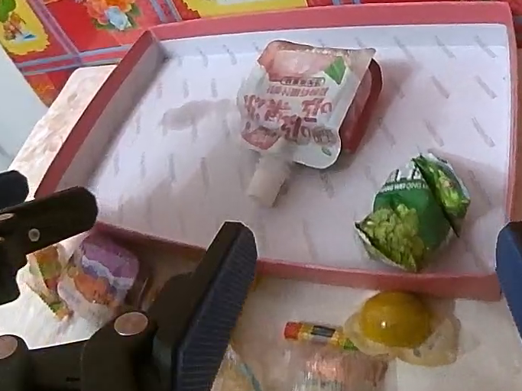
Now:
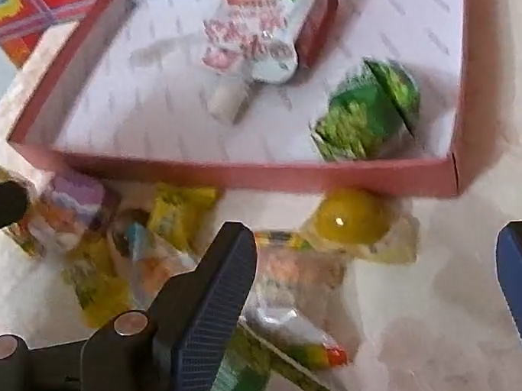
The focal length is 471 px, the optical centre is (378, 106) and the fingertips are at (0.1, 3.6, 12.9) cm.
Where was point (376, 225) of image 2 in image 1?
[421, 329]
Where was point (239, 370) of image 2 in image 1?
out of view
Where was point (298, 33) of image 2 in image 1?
[343, 118]
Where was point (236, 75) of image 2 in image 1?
[277, 157]
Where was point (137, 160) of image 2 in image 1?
[170, 238]
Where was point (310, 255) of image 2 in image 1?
[355, 356]
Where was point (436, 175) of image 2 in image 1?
[482, 284]
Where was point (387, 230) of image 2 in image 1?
[431, 333]
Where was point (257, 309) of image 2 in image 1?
out of view
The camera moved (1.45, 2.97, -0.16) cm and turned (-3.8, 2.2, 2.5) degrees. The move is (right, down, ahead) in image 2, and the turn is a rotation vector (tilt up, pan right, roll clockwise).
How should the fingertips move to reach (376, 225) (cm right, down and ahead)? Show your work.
Match in image 1: (421, 329)
Lens distortion: too large to triangulate
Depth by eye ≈ 17.7 cm
Right of the camera = (x − centre x) × depth ÷ focal length = (376 − 378) × 17.7 ÷ 471 = -0.1 cm
Down from the camera = (y − centre y) × depth ÷ focal length = (225 − 106) × 17.7 ÷ 471 = 4.5 cm
From the fingertips = (right, down, depth) − fingertips = (-0.1, 4.5, 17.7) − (0.1, 3.6, 12.9) = (-0.2, 0.9, 4.8) cm
Between the fingers? no
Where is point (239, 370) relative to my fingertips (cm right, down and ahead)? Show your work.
Match in image 1: out of view, so can't triangulate
Depth by eye ≈ 12.8 cm
Right of the camera ≈ -4.4 cm
Down from the camera ≈ 8.4 cm
From the fingertips = (right, down, depth) − fingertips = (-4.4, 8.4, 12.8) − (0.1, 3.6, 12.9) = (-4.5, 4.8, -0.1) cm
Between the fingers? no
